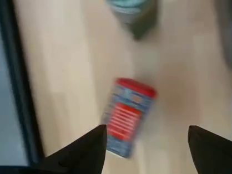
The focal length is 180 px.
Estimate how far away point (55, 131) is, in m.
0.279
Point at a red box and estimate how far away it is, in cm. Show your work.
Location: (127, 117)
Opposite edges: (105, 109), (141, 123)
Apparent span = sqrt((141 - 105)^2 + (123 - 109)^2) = 39 px
Physical span: about 4.1 cm
Depth = focal length * physical span / apparent span = 180 * 4.1 / 39 = 18.9 cm
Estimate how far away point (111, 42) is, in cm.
25.0
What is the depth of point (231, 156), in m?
0.067
